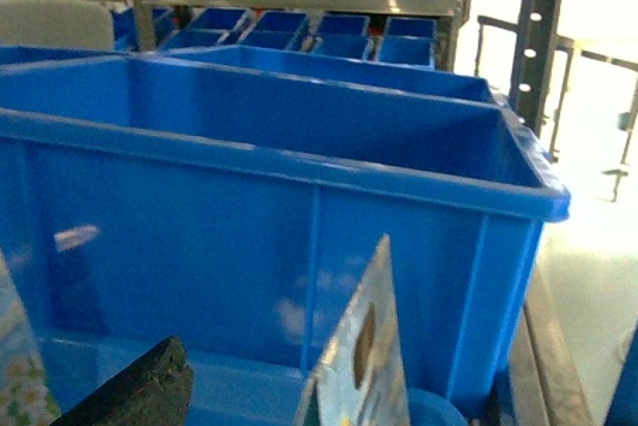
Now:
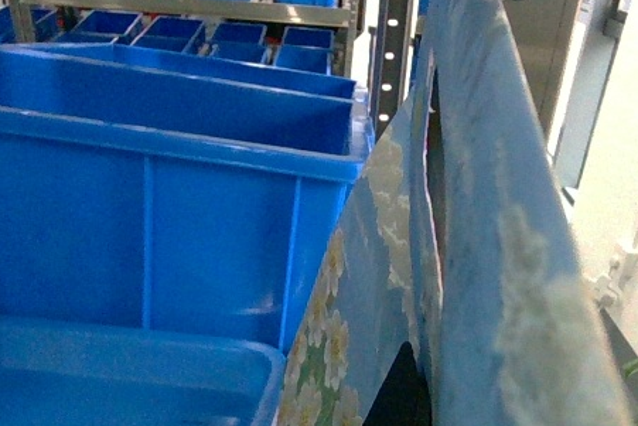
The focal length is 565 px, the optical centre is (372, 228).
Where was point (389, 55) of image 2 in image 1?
[530, 53]
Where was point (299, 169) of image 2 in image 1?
[486, 204]
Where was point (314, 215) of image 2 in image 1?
[497, 254]
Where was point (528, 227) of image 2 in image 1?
out of view
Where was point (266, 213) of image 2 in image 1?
[443, 250]
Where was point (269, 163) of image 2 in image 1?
[451, 196]
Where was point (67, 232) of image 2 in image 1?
[228, 264]
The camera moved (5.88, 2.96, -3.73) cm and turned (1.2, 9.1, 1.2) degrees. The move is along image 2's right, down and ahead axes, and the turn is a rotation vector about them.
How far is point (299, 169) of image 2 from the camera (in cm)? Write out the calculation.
Match in image 1: (486, 204)
Lens distortion: small
With the camera's turn undone = (486, 204) rotated by (-1.2, -9.1, -1.2) degrees = (394, 215)
Disparity in x = 394 - 299 = 95 px
Pixels from centre = 394 - 372 = 22 px
Depth = (focal length × move right - pixels from centre × move ahead) / disparity = (565 × 5.88 - 22 × (-3.73)) / 95 = (3322.2 - (-82.06)) / 95 = 3404.26 / 95 = 35.8 cm
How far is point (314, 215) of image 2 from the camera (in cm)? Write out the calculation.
Match in image 1: (497, 254)
Lens distortion: small
With the camera's turn undone = (497, 254) rotated by (-1.2, -9.1, -1.2) degrees = (406, 264)
Disparity in x = 406 - 314 = 92 px
Pixels from centre = 406 - 372 = 34 px
Depth = (focal length × move right - pixels from centre × move ahead) / disparity = (565 × 5.88 - 34 × (-3.73)) / 92 = (3322.2 - (-126.82)) / 92 = 3449.02 / 92 = 37.5 cm
